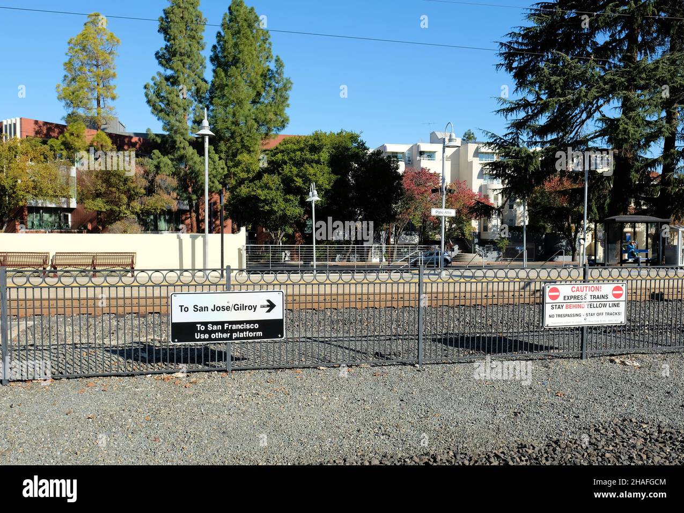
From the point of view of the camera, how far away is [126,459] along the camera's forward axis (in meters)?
4.84

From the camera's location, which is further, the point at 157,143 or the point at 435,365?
the point at 157,143

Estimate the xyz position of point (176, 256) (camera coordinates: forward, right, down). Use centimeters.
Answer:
(2338, -717, -1)

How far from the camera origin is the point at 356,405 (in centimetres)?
644

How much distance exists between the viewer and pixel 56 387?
708 cm

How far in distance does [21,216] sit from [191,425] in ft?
120

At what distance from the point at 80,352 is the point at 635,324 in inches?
424

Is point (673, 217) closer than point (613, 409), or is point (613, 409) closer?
point (613, 409)

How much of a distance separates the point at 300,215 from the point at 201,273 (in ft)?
44.5

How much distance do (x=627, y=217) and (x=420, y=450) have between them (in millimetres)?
23047

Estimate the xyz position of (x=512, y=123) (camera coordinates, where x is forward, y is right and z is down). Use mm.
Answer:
(31768, 10060, -7829)

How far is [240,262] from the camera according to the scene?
24.6 m

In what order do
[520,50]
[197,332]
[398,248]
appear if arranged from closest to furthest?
1. [197,332]
2. [398,248]
3. [520,50]

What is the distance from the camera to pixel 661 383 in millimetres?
7476

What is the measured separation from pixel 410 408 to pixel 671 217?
28.5 meters

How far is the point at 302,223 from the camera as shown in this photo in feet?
113

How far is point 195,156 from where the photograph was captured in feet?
110

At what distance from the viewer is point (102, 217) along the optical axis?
33724mm

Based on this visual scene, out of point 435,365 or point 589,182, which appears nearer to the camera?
point 435,365

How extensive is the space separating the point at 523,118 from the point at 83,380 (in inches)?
1167

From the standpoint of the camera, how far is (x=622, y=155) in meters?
30.1

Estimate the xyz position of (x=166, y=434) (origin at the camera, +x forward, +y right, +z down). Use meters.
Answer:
(5.43, -1.76, 1.79)

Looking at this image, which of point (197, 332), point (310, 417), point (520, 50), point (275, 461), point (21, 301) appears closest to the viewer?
point (275, 461)
